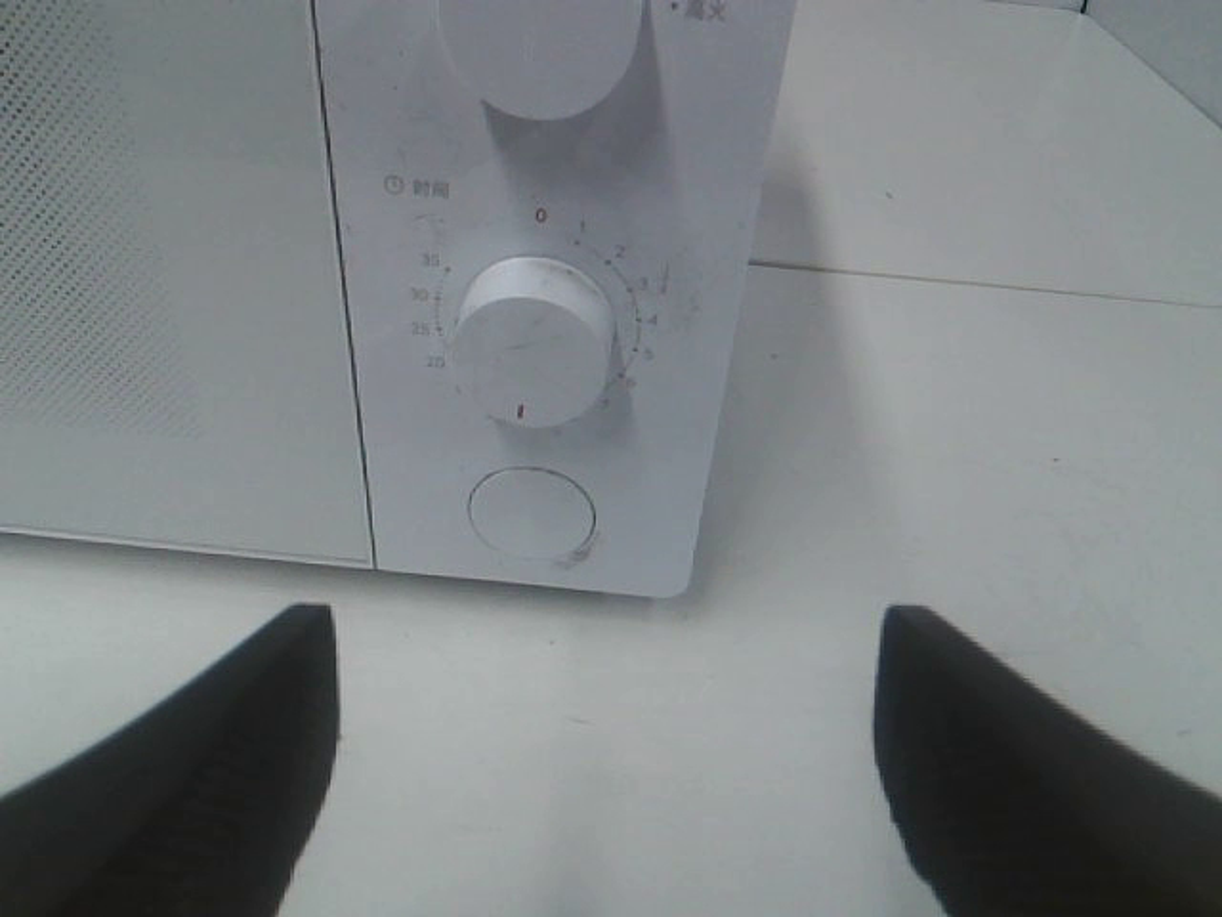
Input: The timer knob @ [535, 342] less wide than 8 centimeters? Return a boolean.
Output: True
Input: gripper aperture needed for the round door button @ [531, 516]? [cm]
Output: It's about 3.5 centimeters across.
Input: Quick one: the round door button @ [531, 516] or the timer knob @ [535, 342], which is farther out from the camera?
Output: Looks like the round door button.
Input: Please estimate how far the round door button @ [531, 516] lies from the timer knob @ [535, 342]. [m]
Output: Roughly 0.070 meters in a straight line.
